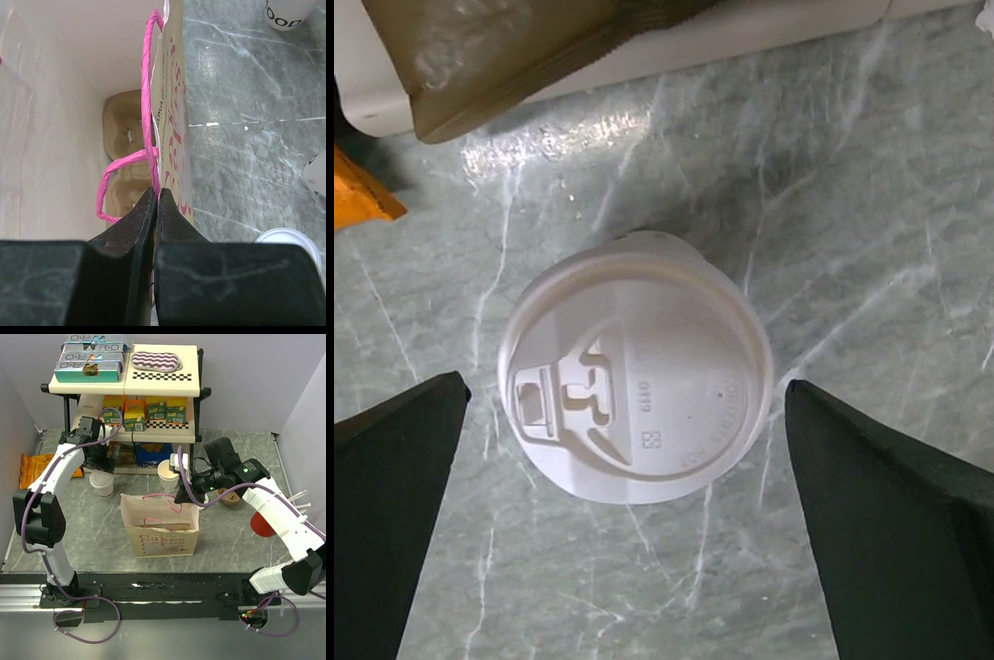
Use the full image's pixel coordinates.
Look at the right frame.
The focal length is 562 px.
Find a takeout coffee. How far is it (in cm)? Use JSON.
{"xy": [646, 353], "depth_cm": 17.0}
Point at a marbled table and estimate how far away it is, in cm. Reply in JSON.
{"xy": [876, 189], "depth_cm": 26.3}
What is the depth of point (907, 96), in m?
0.249
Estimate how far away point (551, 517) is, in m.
0.336
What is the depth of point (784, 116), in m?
0.254
